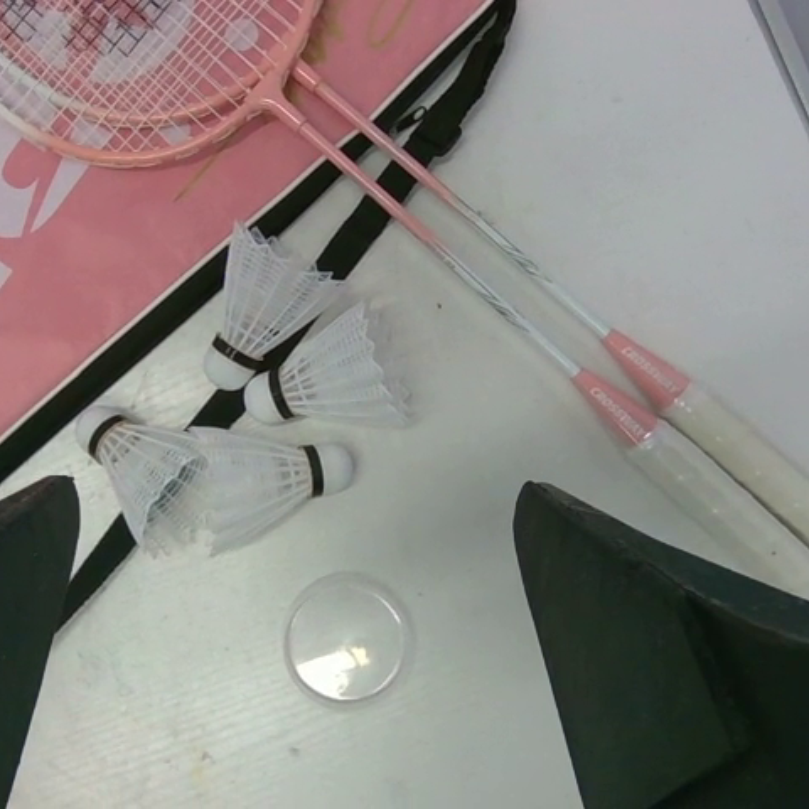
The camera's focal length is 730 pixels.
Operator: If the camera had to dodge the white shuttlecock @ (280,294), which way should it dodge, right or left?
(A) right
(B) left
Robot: A
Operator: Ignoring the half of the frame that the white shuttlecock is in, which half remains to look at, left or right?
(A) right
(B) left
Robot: A
